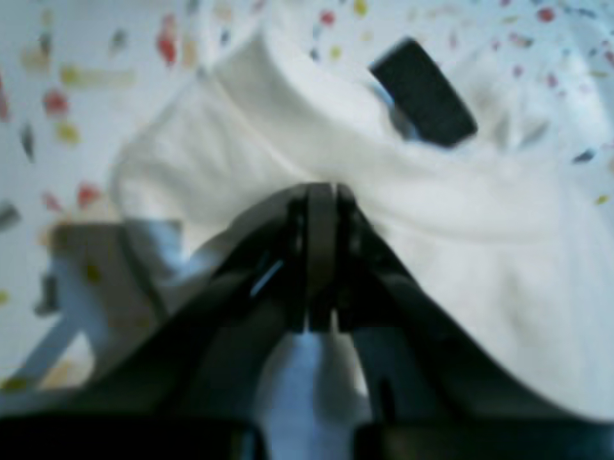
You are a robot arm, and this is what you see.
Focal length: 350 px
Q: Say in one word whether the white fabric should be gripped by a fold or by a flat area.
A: Fold
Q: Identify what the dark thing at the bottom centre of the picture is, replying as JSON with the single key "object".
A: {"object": "gripper"}
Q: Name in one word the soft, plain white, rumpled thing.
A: Cloth
Q: Tell me the distance between the camera and the point at (52, 166). Use millimetres.
A: 135 millimetres
Q: Which of these is closer to the viewer: the point at (182, 219) or the spot at (480, 243)?
A: The point at (182, 219)
